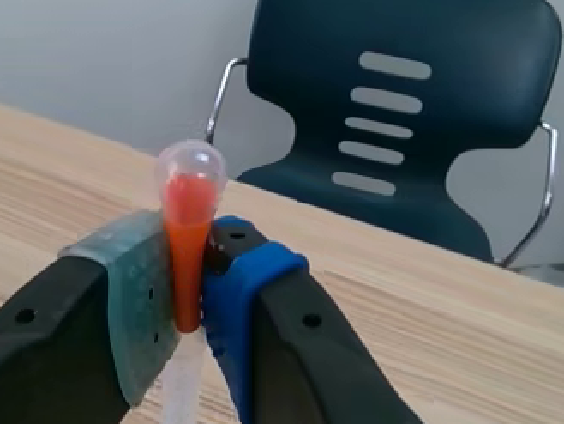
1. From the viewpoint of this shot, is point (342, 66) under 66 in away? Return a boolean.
True
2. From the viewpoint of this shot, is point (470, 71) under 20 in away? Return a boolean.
False
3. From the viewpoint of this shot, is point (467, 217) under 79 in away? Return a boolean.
True
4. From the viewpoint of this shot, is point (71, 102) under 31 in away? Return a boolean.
False
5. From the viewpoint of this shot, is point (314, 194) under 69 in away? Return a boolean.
True
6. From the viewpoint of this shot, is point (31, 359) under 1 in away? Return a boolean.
False
